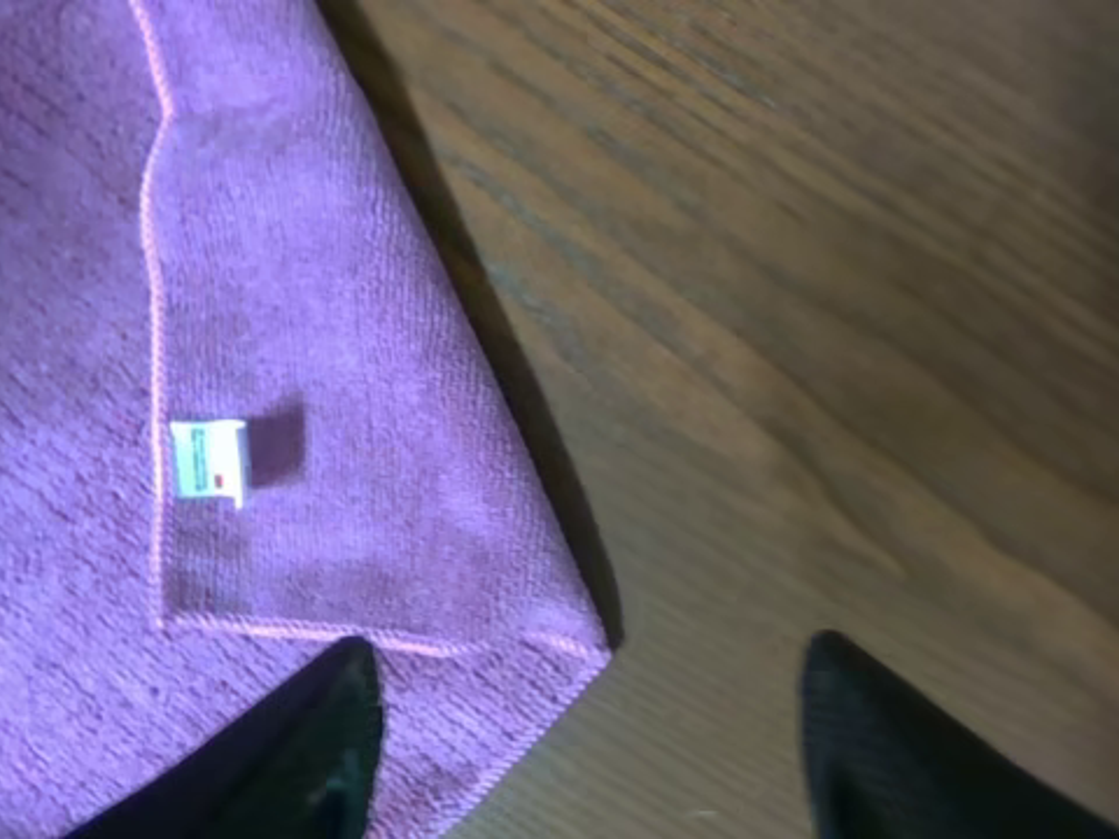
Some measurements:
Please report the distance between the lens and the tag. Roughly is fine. It's roughly 8 inches from the lens.
